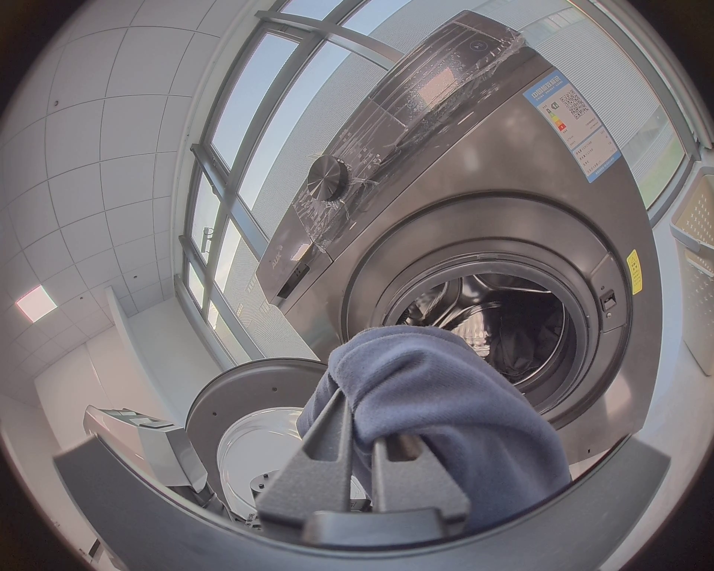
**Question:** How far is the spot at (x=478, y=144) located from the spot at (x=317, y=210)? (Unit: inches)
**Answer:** 8.3in

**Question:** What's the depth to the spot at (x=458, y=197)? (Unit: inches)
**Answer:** 7.0in

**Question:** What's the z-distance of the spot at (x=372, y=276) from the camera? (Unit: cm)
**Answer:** 27.1cm

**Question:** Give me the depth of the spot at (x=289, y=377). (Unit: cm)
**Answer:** 29.9cm

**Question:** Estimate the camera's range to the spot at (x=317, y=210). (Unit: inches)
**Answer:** 10.1in

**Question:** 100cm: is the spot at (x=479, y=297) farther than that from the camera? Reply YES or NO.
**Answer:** NO

